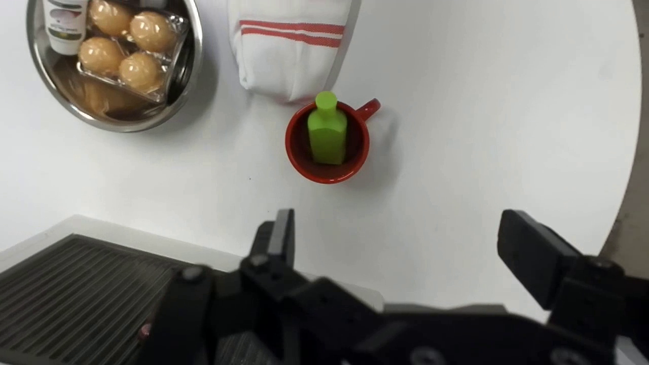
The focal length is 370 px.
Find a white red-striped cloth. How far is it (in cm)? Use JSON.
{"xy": [289, 61], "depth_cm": 41.8}
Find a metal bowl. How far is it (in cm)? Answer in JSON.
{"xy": [195, 76], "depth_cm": 41.4}
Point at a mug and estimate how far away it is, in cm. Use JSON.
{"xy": [324, 174], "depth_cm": 42.7}
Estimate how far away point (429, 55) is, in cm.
44.4
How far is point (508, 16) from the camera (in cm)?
42.6
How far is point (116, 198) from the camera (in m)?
0.529
